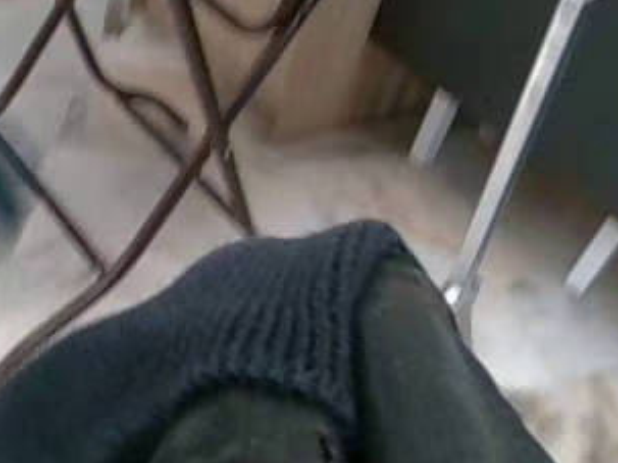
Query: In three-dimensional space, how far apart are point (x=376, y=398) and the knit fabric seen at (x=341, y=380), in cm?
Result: The distance is about 0.3 cm.
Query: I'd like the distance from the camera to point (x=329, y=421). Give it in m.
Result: Close to 0.063 m.
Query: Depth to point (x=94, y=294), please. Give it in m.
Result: Looks like 1.014 m.
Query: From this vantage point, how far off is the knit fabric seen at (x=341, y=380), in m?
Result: About 0.066 m.
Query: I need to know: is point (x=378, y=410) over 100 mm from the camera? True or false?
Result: false
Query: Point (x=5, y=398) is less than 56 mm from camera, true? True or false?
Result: false
